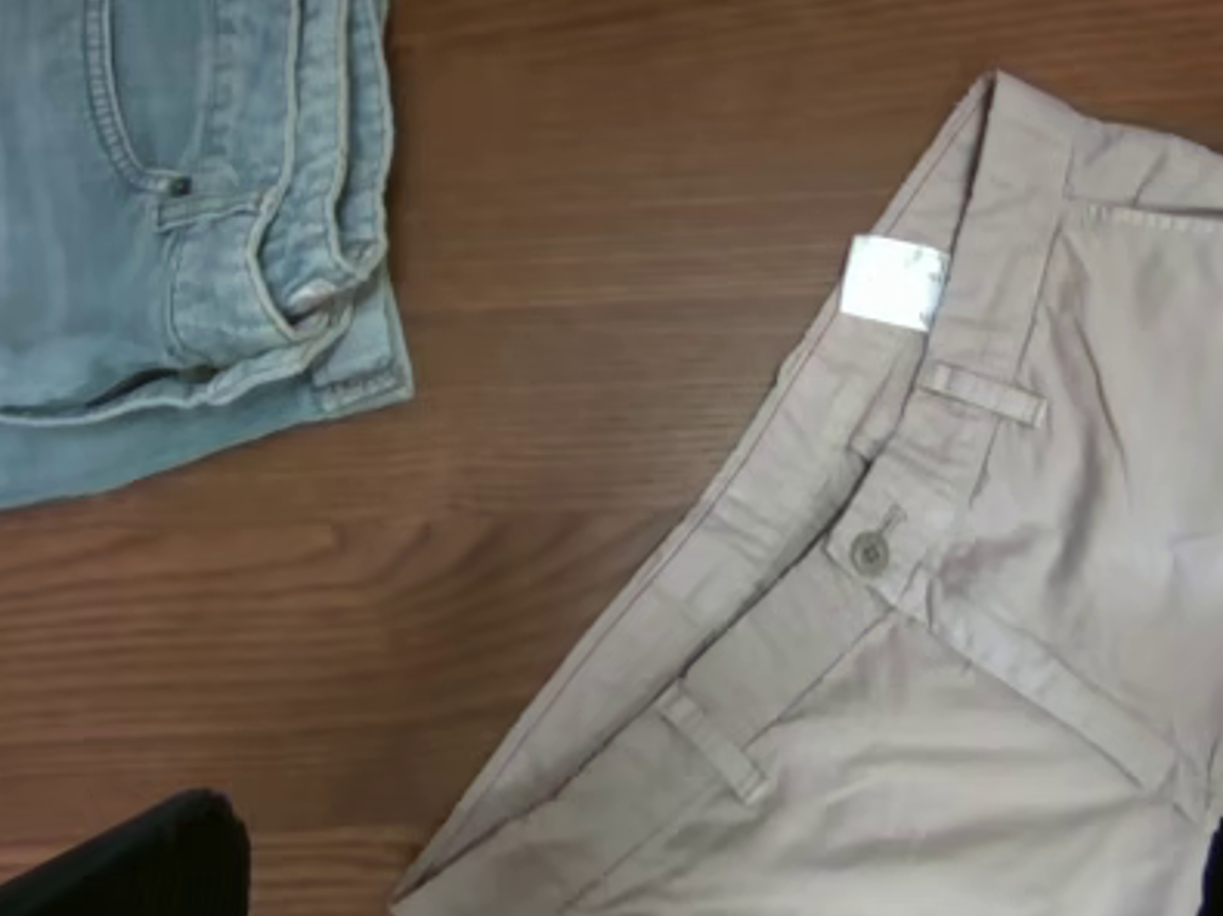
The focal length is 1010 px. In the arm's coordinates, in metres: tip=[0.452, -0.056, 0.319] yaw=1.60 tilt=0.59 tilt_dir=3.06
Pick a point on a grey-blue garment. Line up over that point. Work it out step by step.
Grey-blue garment: at (63, 137)
Going straight down, the gripper lands at: (669, 673)
Gap right in the picture ≈ -0.241 m
Gap up in the picture ≈ 0.206 m
Picture right, in the arm's axes = (cos(yaw), sin(yaw)) = (cos(1.60), sin(1.60)) = (-0.029, 1.000)
Picture up, in the arm's axes = (-sin(yaw), cos(yaw)) = (-1.000, -0.029)
Move = gap right * picture right + gap up * picture up = -0.241 * (-0.029, 1.000) + 0.206 * (-1.000, -0.029) = (-0.199, -0.247) m
New position = tip + move = (0.452, -0.056) + (-0.199, -0.247) = (0.253, -0.303) m
Distance to move = sqrt((-0.199)^2 + (-0.247)^2) = 0.317 m
Lined up before moving (within 0.02 m)? 0.317 >= 0.02, so no
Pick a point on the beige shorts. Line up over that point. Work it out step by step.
Beige shorts: at (1193, 543)
Going straight down, the gripper lands at: (669, 673)
Gap right in the picture ≈ 0.228 m
Gap up in the picture ≈ 0.058 m
Picture right, in the arm's axes = (cos(yaw), sin(yaw)) = (cos(1.60), sin(1.60)) = (-0.029, 1.000)
Picture up, in the arm's axes = (-sin(yaw), cos(yaw)) = (-1.000, -0.029)
Move = gap right * picture right + gap up * picture up = 0.228 * (-0.029, 1.000) + 0.058 * (-1.000, -0.029) = (-0.065, 0.226) m
New position = tip + move = (0.452, -0.056) + (-0.065, 0.226) = (0.387, 0.170) m
Distance to move = sqrt((-0.065)^2 + 0.226^2) = 0.235 m
Lined up before moving (within 0.02 m)? 0.235 >= 0.02, so no
